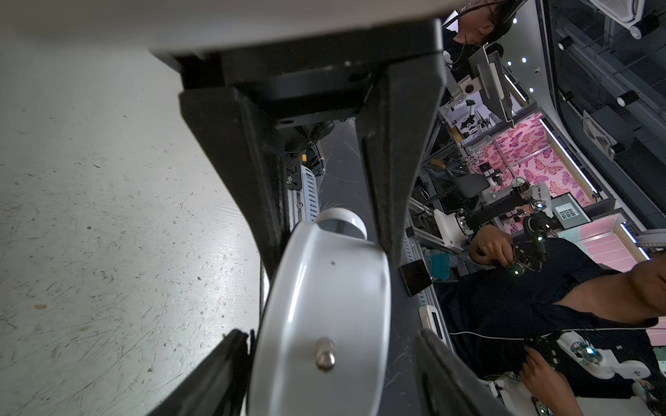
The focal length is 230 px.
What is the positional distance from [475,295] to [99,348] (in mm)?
989

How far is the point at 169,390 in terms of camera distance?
0.216 metres

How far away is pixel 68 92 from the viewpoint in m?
0.258

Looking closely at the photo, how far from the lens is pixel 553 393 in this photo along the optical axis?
59.2 centimetres

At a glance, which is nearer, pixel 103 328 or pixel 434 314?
pixel 103 328

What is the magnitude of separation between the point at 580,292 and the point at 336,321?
931mm

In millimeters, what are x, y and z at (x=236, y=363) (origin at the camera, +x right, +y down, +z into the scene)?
(-33, 50, 80)

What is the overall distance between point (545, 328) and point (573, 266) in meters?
0.207

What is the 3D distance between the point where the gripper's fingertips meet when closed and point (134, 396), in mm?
225

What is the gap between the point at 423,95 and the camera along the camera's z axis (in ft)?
0.263

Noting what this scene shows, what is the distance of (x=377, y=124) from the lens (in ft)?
0.299

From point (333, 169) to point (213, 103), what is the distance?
1.663 feet

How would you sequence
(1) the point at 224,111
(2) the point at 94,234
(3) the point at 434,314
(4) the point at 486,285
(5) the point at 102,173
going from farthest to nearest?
1. (4) the point at 486,285
2. (3) the point at 434,314
3. (5) the point at 102,173
4. (2) the point at 94,234
5. (1) the point at 224,111

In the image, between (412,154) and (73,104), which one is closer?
(412,154)

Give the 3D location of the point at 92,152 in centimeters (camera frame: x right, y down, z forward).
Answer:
(-25.9, -5.6, 25.1)

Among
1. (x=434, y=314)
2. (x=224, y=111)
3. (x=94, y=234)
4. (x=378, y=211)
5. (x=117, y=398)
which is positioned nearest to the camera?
(x=224, y=111)

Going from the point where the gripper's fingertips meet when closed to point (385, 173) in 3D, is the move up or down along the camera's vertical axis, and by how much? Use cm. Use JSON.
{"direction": "up", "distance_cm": 6.3}

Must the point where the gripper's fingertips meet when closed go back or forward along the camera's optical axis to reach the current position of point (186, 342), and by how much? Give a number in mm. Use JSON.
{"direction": "forward", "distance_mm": 145}

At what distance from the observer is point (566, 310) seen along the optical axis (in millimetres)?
656

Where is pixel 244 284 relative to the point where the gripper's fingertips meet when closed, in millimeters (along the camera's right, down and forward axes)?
(-116, 45, 213)

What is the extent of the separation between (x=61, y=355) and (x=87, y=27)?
0.246m

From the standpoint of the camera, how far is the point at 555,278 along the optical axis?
0.714 meters

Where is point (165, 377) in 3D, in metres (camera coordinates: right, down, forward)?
(-0.157, 0.150, 0.219)

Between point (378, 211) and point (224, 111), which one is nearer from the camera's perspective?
point (224, 111)

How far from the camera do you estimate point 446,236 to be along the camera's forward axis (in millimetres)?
882

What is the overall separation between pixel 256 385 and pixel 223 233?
0.274m

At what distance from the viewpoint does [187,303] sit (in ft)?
0.839
